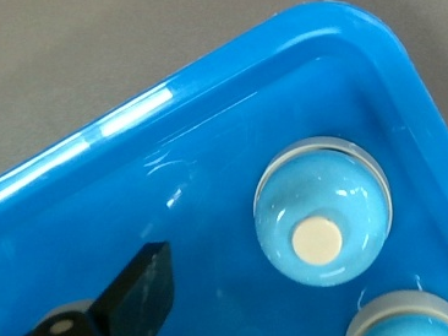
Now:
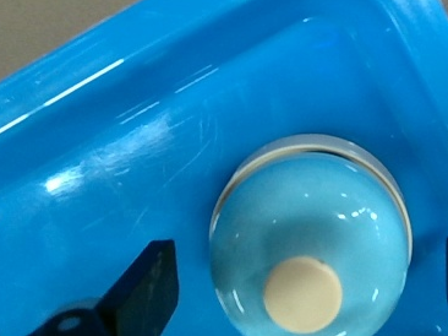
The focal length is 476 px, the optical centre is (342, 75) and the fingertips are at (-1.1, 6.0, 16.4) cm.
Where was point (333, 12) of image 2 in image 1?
[336, 55]
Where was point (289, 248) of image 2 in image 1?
[307, 212]
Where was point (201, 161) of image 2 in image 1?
[246, 154]
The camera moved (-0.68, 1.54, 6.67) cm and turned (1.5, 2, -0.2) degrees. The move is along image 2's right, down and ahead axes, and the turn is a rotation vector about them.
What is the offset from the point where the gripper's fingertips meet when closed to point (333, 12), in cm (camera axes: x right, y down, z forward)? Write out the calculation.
Match in image 1: (336, 55)
Lens distortion: small
With the camera's turn undone = (336, 55) rotated by (-1.5, -2, 0.2) degrees = (319, 67)
Shift in y = 67 - 12 = 55 px
Pixels from centre = 67 - 75 = -8 px
Depth = (focal length * move down - pixels from centre * move ahead) / shift = (476 * 1.54 - (-8) * 6.67) / 55 = (733.04 - (-53.36)) / 55 = 786.4 / 55 = 14.3 cm
Right of the camera = (x - centre x) * depth / focal length = (333 - 342) * 14.3 / 476 = -0.3 cm
Down from the camera = (y - centre y) * depth / focal length = (12 - 75) * 14.3 / 476 = -1.9 cm
Offset = (right, down, depth) - fingertips = (-0.3, -1.9, 14.3) - (-1.1, 6.0, 16.4) = (0.8, -7.9, -2.1) cm
Between the fingers? no
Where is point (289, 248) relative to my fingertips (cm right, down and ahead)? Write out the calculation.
Match in image 1: (307, 212)
Lens distortion: small
With the camera's turn undone = (307, 212) rotated by (-1.5, -2, 0.2) degrees = (289, 226)
Shift in y = 226 - 248 = -22 px
Pixels from centre = 226 - 75 = 151 px
Depth = (focal length * move down - pixels from centre * move ahead) / shift = (476 * 1.54 - 151 * 6.67) / (-22) = (733.04 - 1007.17) / (-22) = -274.13 / (-22) = 12.5 cm
Right of the camera = (x - centre x) * depth / focal length = (289 - 342) * 12.5 / 476 = -1.4 cm
Down from the camera = (y - centre y) * depth / focal length = (248 - 75) * 12.5 / 476 = 4.5 cm
Offset = (right, down, depth) - fingertips = (-1.4, 4.5, 12.5) - (-1.1, 6.0, 16.4) = (-0.3, -1.5, -3.9) cm
Between the fingers? no
